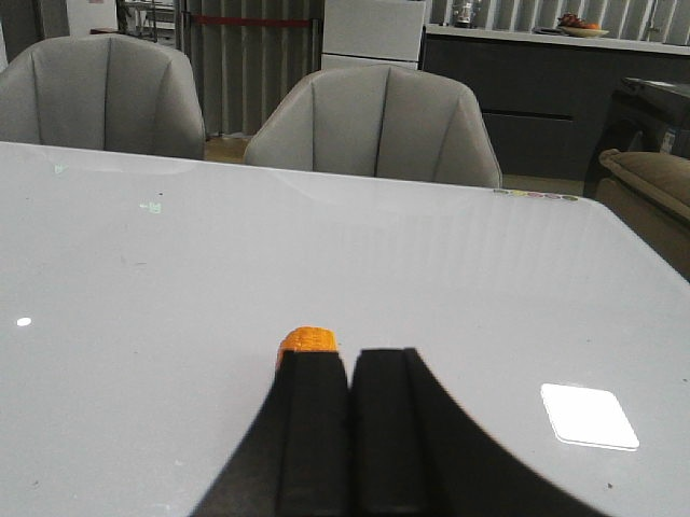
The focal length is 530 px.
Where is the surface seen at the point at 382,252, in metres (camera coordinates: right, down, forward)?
(0.048, 0.008, 0.627)

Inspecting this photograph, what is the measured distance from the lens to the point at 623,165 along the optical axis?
1.525m

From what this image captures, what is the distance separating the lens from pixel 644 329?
515mm

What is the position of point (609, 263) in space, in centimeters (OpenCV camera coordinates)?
(32.5, 2.1, 64.8)

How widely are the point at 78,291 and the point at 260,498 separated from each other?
19.18 inches

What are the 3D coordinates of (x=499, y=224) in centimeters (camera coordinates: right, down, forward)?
(22.1, -3.0, 74.2)

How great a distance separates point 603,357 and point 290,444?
0.452m

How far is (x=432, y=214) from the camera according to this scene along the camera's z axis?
0.759 metres

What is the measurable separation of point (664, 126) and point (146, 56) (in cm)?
152.9

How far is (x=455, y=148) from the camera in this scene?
990 mm

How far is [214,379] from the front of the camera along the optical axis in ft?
1.311

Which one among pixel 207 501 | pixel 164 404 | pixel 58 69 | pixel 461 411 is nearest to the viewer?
pixel 207 501

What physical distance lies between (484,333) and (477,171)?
1.721 feet

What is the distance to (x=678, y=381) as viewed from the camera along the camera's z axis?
441 mm

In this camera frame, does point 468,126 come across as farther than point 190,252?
Yes

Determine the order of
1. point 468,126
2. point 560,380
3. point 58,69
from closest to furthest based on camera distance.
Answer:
1. point 560,380
2. point 468,126
3. point 58,69

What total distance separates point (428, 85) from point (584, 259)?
0.506 metres

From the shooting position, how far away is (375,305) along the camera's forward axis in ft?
1.689

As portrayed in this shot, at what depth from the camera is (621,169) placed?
60.11 inches

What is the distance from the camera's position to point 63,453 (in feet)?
1.075

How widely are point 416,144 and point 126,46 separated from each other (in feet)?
2.204

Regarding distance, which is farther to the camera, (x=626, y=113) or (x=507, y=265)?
(x=626, y=113)

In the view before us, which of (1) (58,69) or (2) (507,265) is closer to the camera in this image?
(2) (507,265)
